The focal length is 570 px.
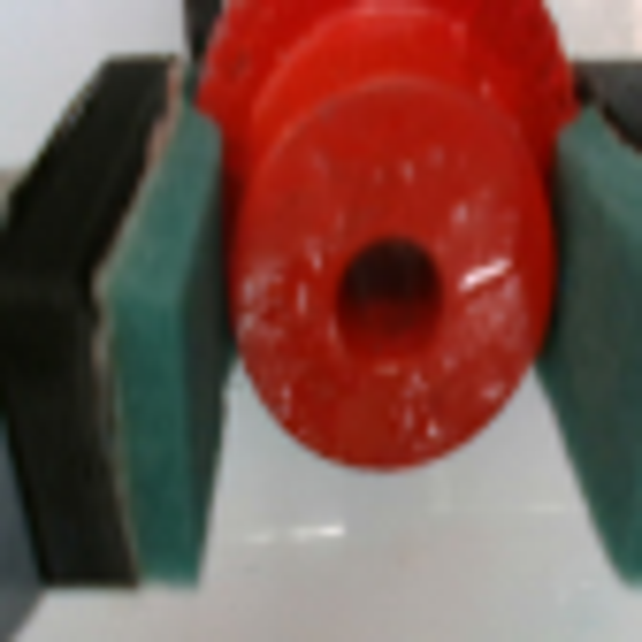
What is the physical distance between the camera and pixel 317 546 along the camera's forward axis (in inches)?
15.78

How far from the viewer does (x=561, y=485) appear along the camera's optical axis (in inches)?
15.49

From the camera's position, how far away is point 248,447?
377 mm

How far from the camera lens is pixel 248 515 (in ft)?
1.29

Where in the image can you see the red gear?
(385, 278)

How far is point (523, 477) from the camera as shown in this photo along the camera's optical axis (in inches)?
15.31

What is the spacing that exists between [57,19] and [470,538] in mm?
449

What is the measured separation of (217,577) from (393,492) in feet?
0.49

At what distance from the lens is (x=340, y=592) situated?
1.347 feet

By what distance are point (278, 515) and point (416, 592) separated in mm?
127

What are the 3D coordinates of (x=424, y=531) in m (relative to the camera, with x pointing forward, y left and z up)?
(0.401, -0.074, -0.152)

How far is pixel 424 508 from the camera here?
39.6 cm

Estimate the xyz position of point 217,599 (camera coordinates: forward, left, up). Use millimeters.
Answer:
(413, 82, -215)

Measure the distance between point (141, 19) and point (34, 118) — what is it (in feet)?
0.30

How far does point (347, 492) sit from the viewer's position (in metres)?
0.39
